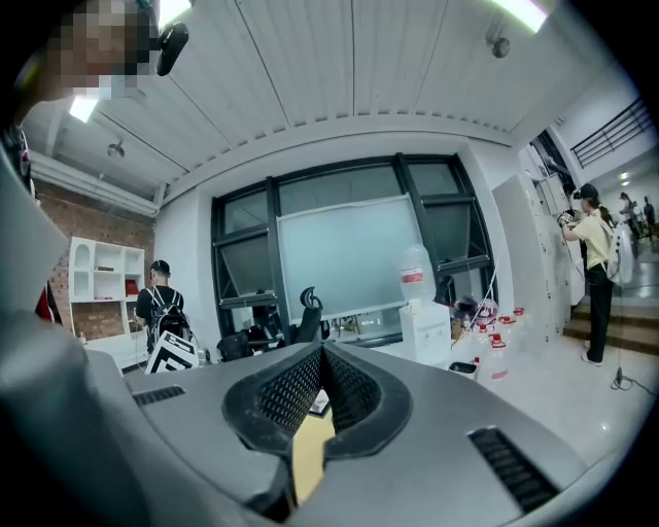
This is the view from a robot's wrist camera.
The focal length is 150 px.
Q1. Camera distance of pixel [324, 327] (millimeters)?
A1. about 1796 millimeters

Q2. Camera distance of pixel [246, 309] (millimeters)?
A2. about 1838 millimeters

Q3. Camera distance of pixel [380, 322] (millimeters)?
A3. about 1809 millimeters

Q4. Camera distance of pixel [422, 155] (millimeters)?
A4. about 1627 millimeters

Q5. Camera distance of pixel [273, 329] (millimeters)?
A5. about 1712 millimeters

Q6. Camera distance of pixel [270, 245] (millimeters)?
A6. about 1658 millimeters

